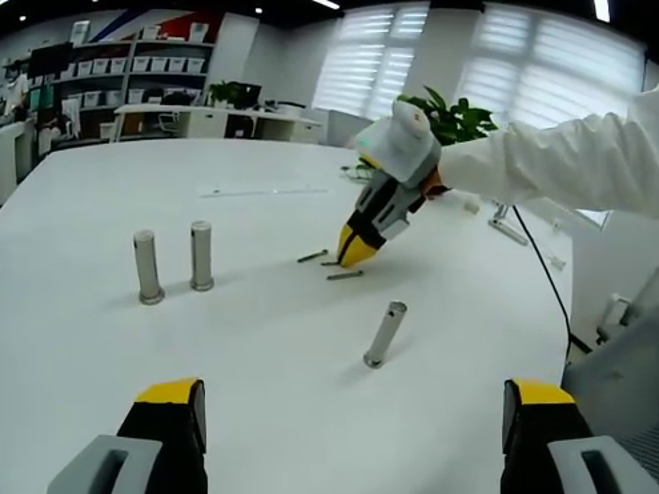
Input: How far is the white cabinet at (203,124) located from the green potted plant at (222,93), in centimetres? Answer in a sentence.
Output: Taking depth into account, the white cabinet at (203,124) and the green potted plant at (222,93) are 67.6 centimetres apart.
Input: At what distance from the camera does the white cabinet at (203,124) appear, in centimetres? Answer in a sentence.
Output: Seen from the camera, the white cabinet at (203,124) lies at a depth of 227.4 centimetres.
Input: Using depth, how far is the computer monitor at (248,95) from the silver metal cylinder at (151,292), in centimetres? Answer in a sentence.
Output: The distance of the computer monitor at (248,95) from the silver metal cylinder at (151,292) is about 374.6 centimetres.
